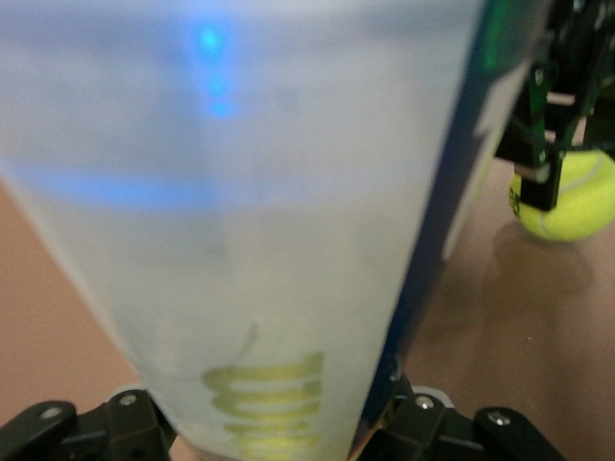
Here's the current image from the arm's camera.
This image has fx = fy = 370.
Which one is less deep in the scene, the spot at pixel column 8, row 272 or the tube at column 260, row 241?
Between the spot at pixel column 8, row 272 and the tube at column 260, row 241, the one closer to the camera is the tube at column 260, row 241.
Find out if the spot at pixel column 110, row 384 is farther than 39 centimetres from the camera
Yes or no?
no
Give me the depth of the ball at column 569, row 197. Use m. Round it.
The camera sees the ball at column 569, row 197 at a depth of 0.24 metres.
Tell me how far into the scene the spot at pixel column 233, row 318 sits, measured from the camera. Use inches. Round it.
The spot at pixel column 233, row 318 appears at a camera distance of 2 inches.
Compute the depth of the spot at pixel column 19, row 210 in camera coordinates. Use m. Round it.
The spot at pixel column 19, row 210 lies at roughly 0.30 metres from the camera.
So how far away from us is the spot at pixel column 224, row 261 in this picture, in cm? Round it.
The spot at pixel column 224, row 261 lies at roughly 5 centimetres from the camera.
